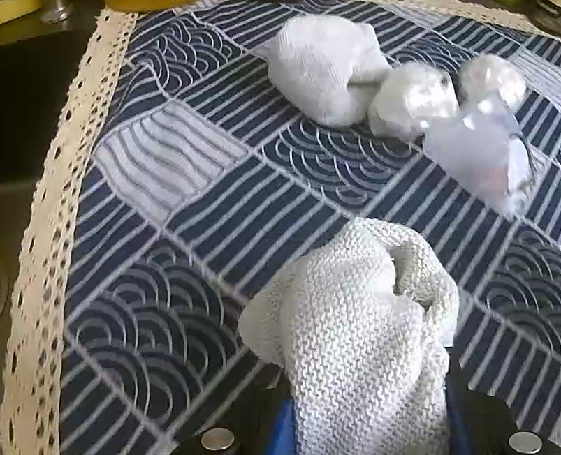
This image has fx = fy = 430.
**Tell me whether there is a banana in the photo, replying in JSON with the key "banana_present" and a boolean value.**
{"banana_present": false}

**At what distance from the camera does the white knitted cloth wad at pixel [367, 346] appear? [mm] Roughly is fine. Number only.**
93

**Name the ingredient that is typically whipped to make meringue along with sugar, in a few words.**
Egg whites

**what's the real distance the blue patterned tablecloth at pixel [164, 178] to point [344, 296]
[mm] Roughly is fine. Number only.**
164

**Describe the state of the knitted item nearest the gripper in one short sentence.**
It is bunched up.

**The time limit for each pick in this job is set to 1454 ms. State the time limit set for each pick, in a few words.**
1454 ms

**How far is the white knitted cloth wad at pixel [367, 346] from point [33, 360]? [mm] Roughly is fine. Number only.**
168

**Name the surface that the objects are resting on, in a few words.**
A dark blue and white patterned cloth

